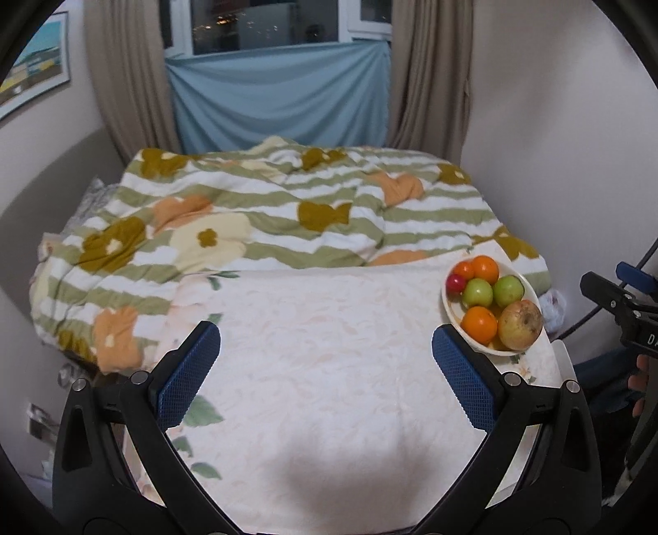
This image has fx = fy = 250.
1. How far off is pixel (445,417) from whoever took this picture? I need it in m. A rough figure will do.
roughly 0.25 meters
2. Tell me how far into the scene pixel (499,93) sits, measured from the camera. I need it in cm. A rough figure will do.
roughly 81 centimeters
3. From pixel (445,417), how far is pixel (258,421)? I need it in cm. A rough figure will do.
roughly 24 centimeters
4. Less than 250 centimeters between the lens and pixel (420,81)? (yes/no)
yes
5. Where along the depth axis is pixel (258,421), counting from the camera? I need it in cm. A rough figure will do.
roughly 26 centimeters
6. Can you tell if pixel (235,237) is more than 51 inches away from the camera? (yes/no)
no
